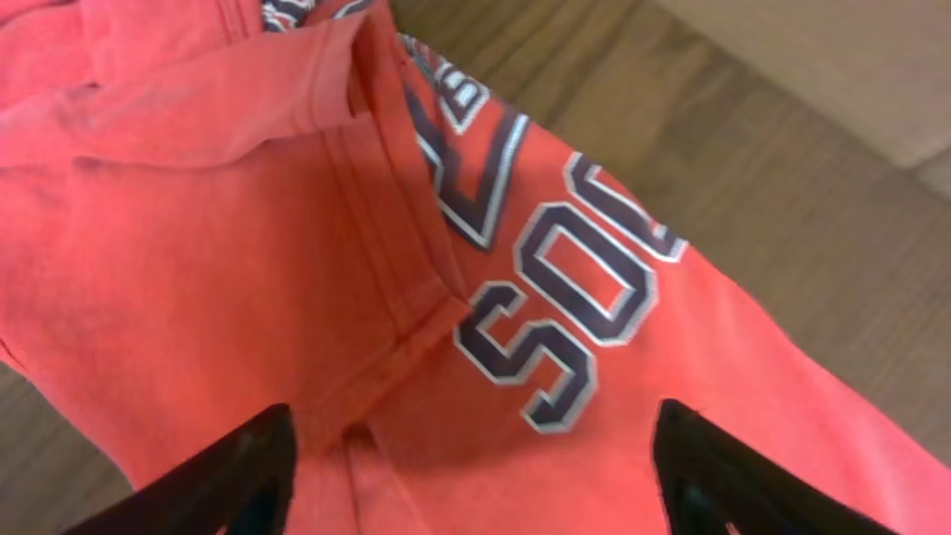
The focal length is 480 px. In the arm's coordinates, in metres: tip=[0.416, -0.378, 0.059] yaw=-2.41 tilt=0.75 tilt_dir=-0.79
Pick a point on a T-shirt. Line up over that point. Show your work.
T-shirt: at (308, 235)
Spot straight below the gripper: (478, 436)
Offset right in the picture ≈ -0.056 m
Offset up in the picture ≈ 0.063 m
Picture right, in the arm's axes = (cos(yaw), sin(yaw)) = (cos(-2.41), sin(-2.41)) = (-0.744, -0.668)
Picture up, in the arm's axes = (-sin(yaw), cos(yaw)) = (0.668, -0.744)
Move = offset right * picture right + offset up * picture up = -0.056 * (-0.744, -0.668) + 0.063 * (0.668, -0.744) = (0.084, -0.009) m
Goal = tip + move = (0.416, -0.378) + (0.084, -0.009) = (0.500, -0.387) m
Distance to move = sqrt(0.084^2 + (-0.009)^2) = 0.084 m
Lined up already (within 0.02 m)? 0.084 >= 0.02, so no
